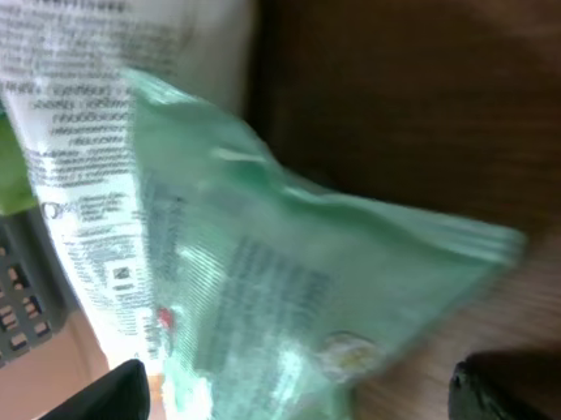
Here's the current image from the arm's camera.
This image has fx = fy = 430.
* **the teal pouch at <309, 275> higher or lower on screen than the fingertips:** Higher.
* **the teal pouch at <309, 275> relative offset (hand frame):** Right 2 millimetres, up 33 millimetres, back 8 millimetres.
